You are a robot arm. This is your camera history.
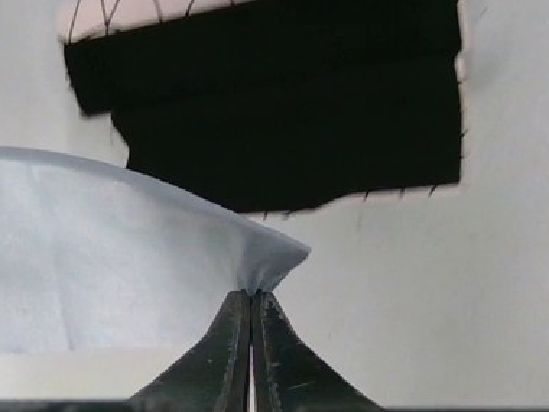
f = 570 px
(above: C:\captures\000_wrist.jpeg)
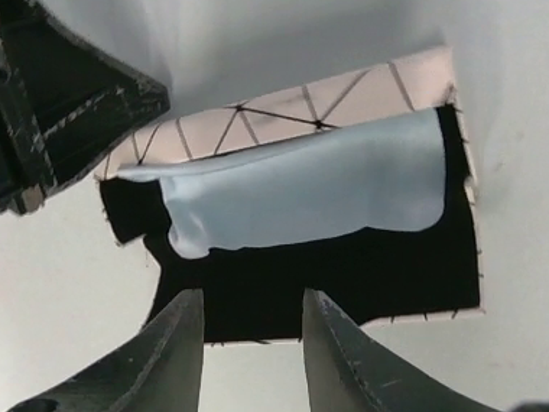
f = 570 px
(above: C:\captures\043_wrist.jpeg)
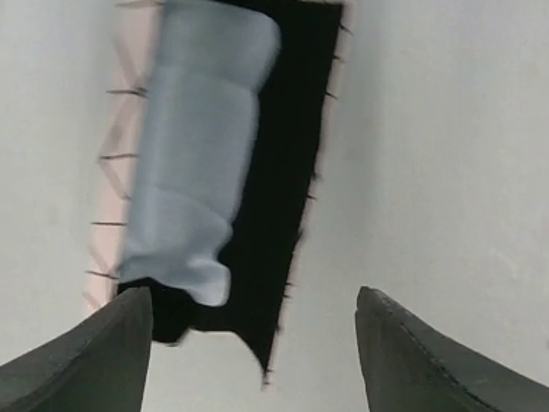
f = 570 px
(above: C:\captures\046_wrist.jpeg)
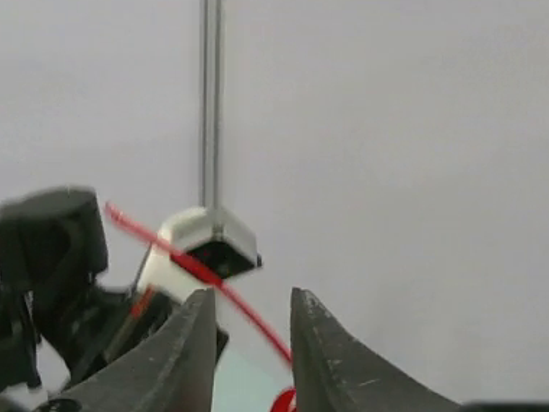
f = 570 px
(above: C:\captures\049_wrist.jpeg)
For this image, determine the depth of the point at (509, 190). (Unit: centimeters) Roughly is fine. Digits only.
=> 66
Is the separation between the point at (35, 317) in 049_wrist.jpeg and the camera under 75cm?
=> Yes.
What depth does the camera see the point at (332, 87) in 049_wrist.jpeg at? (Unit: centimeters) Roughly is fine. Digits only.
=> 81
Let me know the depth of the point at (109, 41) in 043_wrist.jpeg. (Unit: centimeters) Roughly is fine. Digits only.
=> 28
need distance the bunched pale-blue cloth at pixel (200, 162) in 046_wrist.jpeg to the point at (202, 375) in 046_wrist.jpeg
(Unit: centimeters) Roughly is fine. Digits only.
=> 11
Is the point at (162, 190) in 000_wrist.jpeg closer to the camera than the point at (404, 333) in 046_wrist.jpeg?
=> No.
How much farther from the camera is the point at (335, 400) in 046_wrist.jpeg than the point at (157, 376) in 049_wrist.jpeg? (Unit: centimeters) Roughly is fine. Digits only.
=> 19
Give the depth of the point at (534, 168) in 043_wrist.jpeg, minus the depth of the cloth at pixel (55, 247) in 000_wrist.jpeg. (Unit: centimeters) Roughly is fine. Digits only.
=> 6
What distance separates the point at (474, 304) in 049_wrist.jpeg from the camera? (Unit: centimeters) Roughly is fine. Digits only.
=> 72
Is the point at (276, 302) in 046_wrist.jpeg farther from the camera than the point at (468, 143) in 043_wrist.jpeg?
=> Yes.
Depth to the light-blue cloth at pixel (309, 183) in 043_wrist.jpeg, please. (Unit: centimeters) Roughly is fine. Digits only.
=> 24
